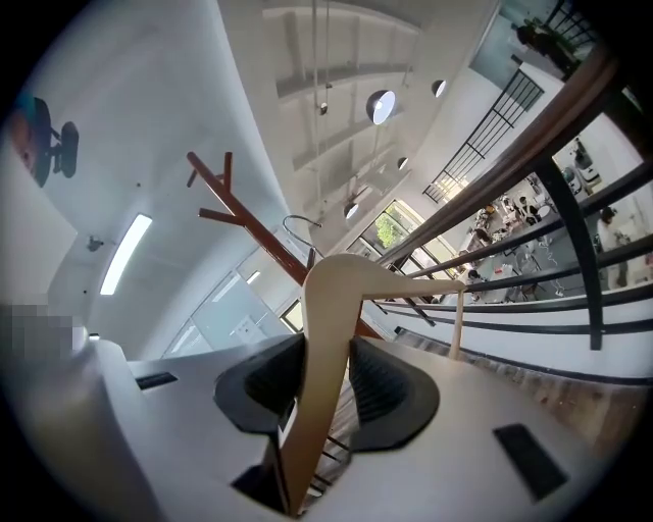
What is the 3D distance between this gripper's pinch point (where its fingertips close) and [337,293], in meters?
0.032

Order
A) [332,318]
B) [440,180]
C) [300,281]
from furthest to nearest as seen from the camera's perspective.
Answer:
1. [440,180]
2. [300,281]
3. [332,318]

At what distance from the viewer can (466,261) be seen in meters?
0.532

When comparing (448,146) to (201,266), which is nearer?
(201,266)

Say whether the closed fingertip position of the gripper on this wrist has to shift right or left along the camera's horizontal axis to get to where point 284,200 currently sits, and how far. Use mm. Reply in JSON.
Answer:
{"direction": "left", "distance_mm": 503}

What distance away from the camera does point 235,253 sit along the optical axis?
83.94 inches

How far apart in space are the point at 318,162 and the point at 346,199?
2.123 metres

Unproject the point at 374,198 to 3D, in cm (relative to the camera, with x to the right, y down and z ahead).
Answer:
(163.2, -217.3, 513.5)

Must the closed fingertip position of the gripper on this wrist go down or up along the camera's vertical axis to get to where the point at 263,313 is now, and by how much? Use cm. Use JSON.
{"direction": "down", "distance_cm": 69.4}

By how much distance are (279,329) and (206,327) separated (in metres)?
1.162

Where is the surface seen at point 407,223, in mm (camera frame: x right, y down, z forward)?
(3050, -1387, 5524)

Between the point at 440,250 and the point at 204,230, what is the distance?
7.110 meters

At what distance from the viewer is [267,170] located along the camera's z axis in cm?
133.3

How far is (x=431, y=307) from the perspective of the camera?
109.8 cm

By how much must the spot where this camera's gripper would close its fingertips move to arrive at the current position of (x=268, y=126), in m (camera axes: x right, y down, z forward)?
(-0.412, -0.980, 0.733)

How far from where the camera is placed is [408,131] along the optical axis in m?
3.789

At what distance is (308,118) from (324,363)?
3.370m

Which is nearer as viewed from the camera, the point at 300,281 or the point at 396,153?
the point at 300,281

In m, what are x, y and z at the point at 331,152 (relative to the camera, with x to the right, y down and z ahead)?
(0.051, -2.497, 3.170)

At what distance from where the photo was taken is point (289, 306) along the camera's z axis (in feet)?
14.471

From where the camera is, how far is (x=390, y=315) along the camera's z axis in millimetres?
1972

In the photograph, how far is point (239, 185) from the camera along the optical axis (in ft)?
7.215

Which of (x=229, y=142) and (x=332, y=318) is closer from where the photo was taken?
(x=332, y=318)

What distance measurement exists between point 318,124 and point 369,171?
258.6cm

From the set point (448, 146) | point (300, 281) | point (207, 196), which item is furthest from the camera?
point (448, 146)

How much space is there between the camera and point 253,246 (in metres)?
2.160

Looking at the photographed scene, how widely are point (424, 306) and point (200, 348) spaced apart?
3041mm
